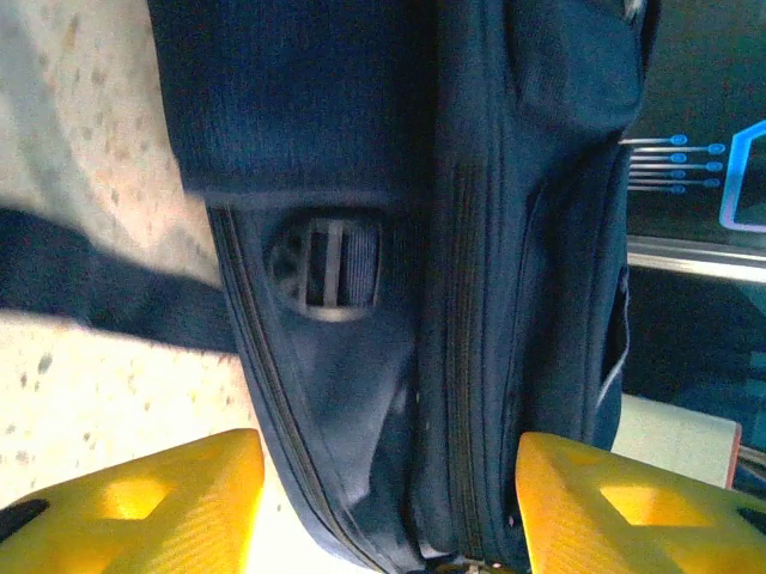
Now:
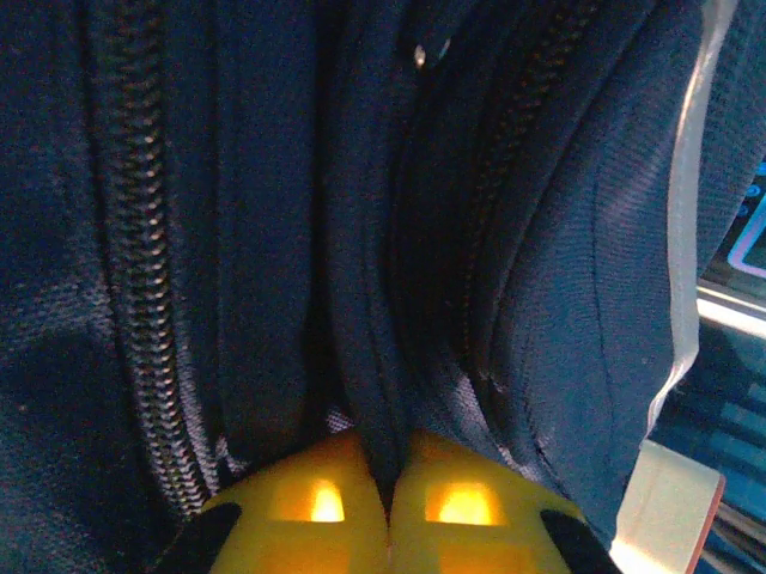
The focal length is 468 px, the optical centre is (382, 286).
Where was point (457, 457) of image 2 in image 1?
on the gripper
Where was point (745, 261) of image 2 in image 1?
[736, 221]
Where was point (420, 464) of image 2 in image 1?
on the gripper
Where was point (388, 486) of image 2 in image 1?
on the gripper
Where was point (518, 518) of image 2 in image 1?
on the gripper
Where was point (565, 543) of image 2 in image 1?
on the gripper
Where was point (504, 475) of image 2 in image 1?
on the gripper
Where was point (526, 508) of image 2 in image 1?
on the gripper
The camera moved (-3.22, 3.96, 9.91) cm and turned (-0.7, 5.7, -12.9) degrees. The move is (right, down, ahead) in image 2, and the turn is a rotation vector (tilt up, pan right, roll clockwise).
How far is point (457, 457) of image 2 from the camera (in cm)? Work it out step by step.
Same point in image 1: it moves with the camera, so can't triangulate
Depth by eye ~ 7.8 cm
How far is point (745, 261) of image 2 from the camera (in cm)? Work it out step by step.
Same point in image 1: (736, 221)
Lens distortion: small
Without the rotation = (736, 221) rotated by (0.7, -5.7, 12.9) degrees = (674, 290)
Shift in x = 674 - 745 = -71 px
Pixels from centre = 674 - 382 = 292 px
Depth = (focal length * move right - pixels from centre * move ahead) / shift = (468 * (-3.22) - 292 * 9.91) / (-71) = (-1506.96 - 2893.72) / (-71) = -4400.68 / (-71) = 62.0 cm
